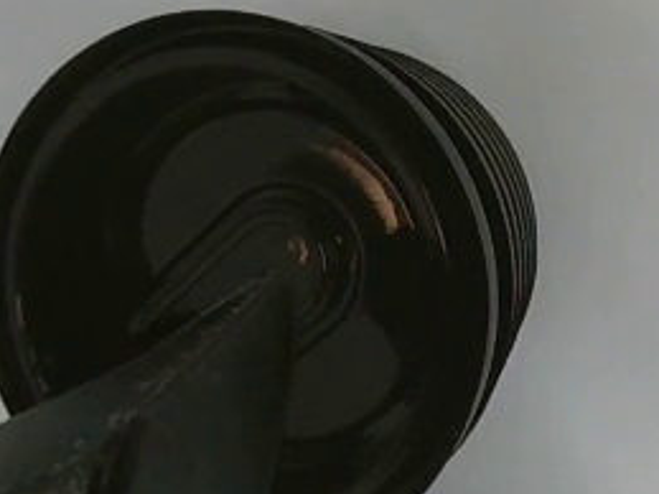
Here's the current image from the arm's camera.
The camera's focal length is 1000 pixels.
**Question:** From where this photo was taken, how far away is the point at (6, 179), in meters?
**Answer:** About 0.184 m

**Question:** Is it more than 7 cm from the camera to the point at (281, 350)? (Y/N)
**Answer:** Y

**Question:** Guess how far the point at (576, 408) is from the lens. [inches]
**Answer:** About 9.4 in

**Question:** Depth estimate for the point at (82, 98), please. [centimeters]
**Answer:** About 17.8 cm

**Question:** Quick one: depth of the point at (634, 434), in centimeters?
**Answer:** About 23.6 cm

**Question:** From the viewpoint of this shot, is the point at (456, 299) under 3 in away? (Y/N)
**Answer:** N

